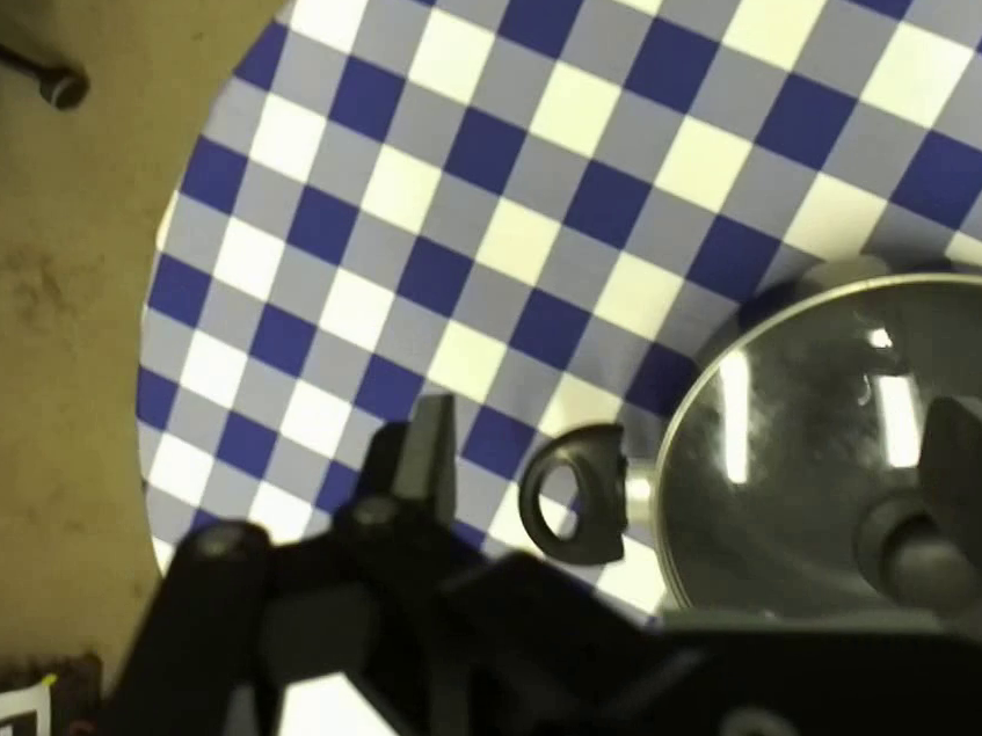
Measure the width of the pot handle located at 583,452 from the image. 0.056 meters
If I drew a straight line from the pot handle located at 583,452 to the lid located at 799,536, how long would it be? 0.123 meters
